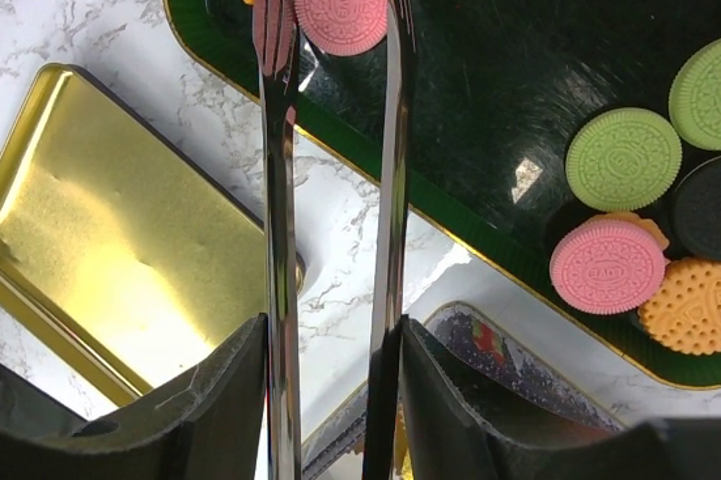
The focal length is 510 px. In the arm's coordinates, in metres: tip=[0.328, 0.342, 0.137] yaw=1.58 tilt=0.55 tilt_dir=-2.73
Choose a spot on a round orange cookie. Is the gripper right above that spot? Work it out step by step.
Round orange cookie: at (702, 311)
Spot straight below the gripper: (388, 220)
Offset right in the picture ≈ 0.145 m
Offset up in the picture ≈ -0.029 m
Picture right, in the arm's axes = (cos(yaw), sin(yaw)) = (cos(1.58), sin(1.58)) = (-0.009, 1.000)
Picture up, in the arm's axes = (-sin(yaw), cos(yaw)) = (-1.000, -0.009)
Move = offset right × picture right + offset up × picture up = 0.145 × (-0.009, 1.000) + (-0.029) × (-1.000, -0.009) = (0.028, 0.145) m
New position = tip + move = (0.328, 0.342) + (0.028, 0.145) = (0.356, 0.487) m
Distance to move = √(0.028² + 0.145²) = 0.148 m
Lined up (within 0.02 m)? 0.148 ≥ 0.02, so no
